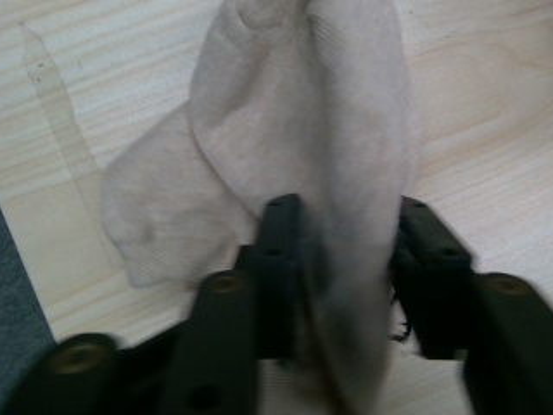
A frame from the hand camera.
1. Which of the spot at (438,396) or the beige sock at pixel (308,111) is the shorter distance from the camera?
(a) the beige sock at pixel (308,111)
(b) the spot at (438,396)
a
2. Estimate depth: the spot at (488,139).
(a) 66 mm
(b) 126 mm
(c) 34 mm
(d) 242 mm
b
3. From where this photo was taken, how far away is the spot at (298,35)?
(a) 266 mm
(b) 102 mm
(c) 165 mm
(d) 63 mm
b
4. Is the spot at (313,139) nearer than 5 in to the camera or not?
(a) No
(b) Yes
b
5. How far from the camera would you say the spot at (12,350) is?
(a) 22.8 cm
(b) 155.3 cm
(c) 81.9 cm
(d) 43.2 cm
c
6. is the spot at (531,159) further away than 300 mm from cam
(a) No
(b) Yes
a
